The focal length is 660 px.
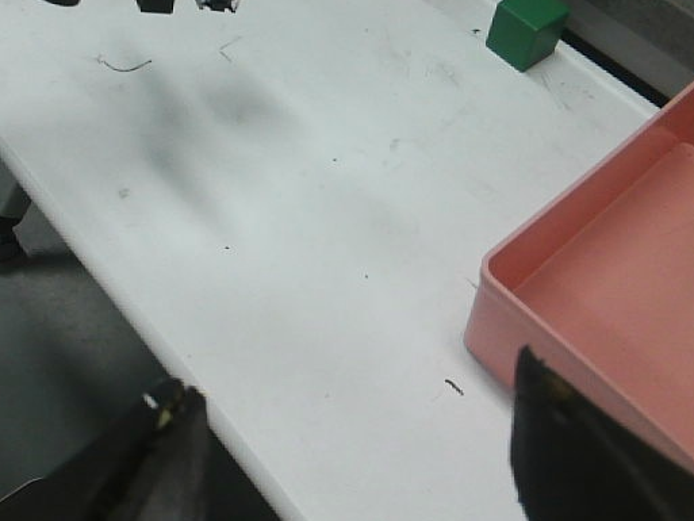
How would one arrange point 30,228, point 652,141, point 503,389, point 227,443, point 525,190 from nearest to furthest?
point 227,443 < point 503,389 < point 652,141 < point 525,190 < point 30,228

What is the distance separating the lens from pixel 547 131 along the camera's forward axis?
0.584 meters

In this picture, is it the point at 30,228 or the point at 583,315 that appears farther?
the point at 30,228

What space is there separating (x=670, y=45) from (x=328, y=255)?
34.4cm

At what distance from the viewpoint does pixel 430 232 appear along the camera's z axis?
0.519m

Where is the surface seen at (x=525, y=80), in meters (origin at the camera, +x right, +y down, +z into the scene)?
(0.165, -0.167, 0.616)

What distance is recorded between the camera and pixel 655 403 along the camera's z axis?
45.3 centimetres

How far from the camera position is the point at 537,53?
611 mm

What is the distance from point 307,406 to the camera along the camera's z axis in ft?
1.432

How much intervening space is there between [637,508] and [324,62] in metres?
0.577

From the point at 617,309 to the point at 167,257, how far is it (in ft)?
1.079

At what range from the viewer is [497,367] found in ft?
1.455

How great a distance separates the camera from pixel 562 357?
1.229 ft

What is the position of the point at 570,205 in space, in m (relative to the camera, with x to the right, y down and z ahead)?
(0.147, -0.037, 0.440)

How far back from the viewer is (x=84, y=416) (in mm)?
1213

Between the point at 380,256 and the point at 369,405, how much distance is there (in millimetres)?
116

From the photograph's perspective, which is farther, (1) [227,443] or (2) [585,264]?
(2) [585,264]

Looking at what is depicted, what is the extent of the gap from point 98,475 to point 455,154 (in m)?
0.510

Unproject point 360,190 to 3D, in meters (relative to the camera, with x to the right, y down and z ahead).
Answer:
(0.011, -0.057, 0.535)

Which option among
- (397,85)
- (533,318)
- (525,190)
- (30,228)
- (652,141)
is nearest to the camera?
(533,318)

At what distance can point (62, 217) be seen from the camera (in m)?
0.498

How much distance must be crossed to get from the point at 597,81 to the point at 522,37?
87mm

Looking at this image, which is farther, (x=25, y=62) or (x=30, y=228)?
(x=30, y=228)
